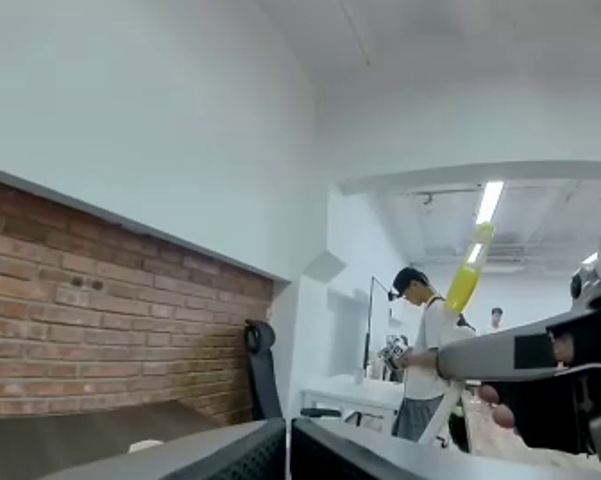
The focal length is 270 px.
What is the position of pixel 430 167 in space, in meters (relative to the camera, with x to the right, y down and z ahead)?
(0.786, -0.457, 1.579)

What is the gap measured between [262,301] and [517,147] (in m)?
1.81

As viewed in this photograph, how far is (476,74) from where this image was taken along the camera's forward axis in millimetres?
1646

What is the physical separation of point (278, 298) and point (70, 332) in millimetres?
1179

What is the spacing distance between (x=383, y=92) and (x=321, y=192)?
966 mm

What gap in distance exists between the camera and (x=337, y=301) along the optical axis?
2360 millimetres

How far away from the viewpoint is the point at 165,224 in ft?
2.99

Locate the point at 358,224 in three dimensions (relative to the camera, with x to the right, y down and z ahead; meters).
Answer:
(0.656, -0.179, 3.049)

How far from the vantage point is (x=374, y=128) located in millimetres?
1864

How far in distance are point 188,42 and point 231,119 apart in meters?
0.41

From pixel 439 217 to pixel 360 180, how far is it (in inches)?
120.12

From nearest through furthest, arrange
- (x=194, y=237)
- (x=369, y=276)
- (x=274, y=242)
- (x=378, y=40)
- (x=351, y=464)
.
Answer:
(x=351, y=464) < (x=194, y=237) < (x=274, y=242) < (x=378, y=40) < (x=369, y=276)

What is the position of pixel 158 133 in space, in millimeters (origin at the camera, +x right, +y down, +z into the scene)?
(-512, -405, 909)

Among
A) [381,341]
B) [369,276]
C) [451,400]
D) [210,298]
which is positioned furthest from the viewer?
[369,276]

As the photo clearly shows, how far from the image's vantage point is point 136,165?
32.50 inches

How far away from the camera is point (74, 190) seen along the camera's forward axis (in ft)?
2.08

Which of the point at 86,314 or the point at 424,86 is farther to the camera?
the point at 424,86

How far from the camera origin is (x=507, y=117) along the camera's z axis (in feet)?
4.77

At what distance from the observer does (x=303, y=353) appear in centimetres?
159.5

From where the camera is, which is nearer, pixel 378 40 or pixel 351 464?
pixel 351 464

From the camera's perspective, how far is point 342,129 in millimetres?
1984

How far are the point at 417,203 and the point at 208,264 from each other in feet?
11.55
